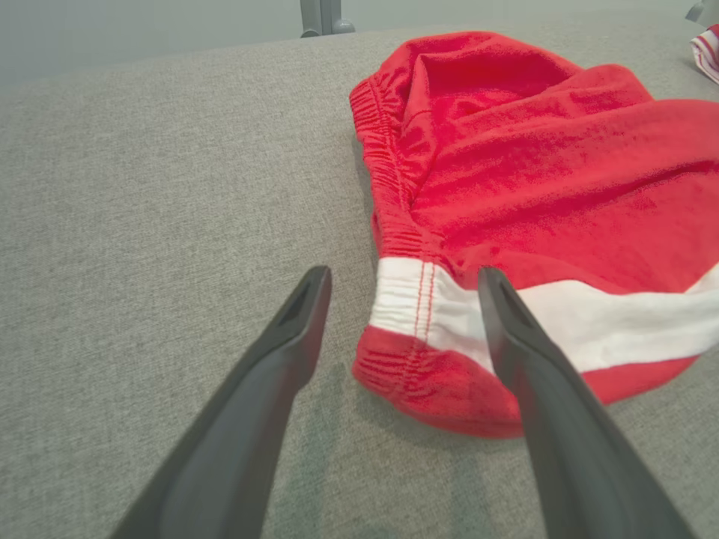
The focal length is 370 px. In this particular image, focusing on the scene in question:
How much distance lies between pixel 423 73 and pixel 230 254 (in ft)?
0.450

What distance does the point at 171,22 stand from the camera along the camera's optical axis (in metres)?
0.533

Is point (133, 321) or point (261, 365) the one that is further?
point (133, 321)

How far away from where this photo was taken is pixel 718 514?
13.1 cm

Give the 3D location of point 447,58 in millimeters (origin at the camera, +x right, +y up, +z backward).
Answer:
(49, 119, -197)

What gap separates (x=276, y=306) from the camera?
0.167 m

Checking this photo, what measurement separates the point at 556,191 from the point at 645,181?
0.045 m

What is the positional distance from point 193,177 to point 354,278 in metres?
0.111

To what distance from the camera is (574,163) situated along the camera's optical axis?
160 millimetres

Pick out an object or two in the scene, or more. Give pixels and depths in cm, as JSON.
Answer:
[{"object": "garment", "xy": [573, 172], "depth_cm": 16.0}]

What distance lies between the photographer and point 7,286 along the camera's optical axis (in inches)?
6.82

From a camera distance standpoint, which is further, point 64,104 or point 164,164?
point 64,104

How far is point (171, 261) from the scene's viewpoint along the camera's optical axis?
0.589ft

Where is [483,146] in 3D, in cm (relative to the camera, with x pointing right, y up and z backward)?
(5.8, 5.7, -16.3)

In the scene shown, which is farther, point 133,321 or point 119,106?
point 119,106

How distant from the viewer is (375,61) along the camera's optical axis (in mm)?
290

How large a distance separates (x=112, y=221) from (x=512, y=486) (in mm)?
219

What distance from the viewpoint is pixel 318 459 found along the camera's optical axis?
0.138 meters
